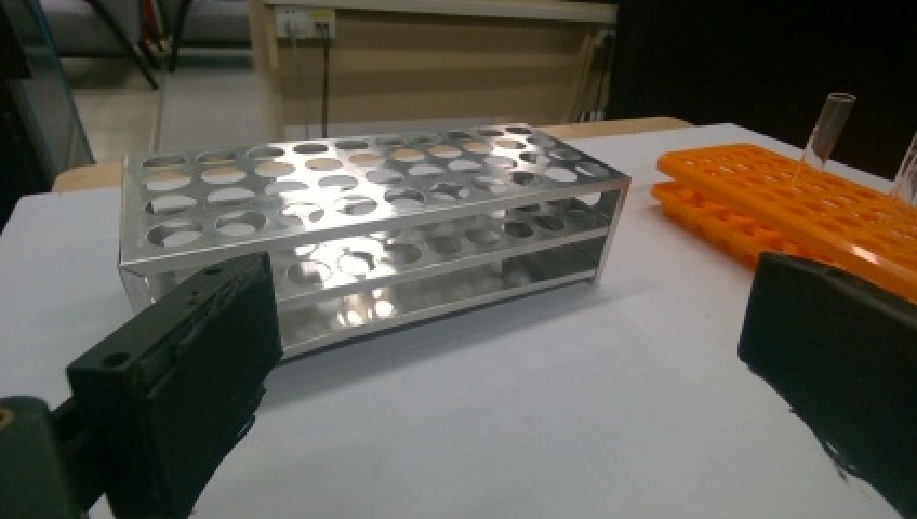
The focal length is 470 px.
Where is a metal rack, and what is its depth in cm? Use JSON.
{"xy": [355, 221], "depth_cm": 19.7}
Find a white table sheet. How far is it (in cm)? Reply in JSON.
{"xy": [567, 403], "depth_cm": 21.9}
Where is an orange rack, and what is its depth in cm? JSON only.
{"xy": [749, 200], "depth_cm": 32.6}
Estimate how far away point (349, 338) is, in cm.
22.5
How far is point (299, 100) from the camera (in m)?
1.50
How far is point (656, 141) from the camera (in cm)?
57.9
